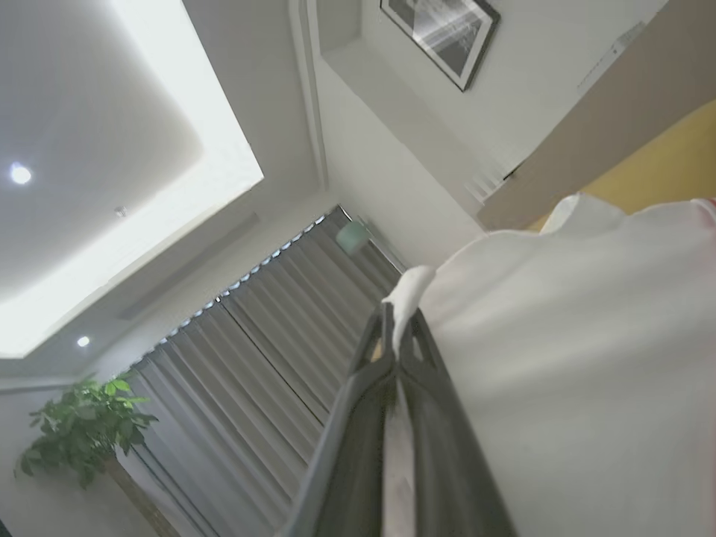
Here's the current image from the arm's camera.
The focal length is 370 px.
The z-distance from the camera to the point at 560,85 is one hundred thirty-three centimetres.
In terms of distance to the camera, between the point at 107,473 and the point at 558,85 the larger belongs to the point at 107,473.
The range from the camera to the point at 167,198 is two hundred seventy-eight centimetres.
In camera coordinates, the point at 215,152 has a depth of two hundred seventy-four centimetres.
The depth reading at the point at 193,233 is three hundred eleven centimetres.
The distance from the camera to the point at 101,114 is two hundred three centimetres.
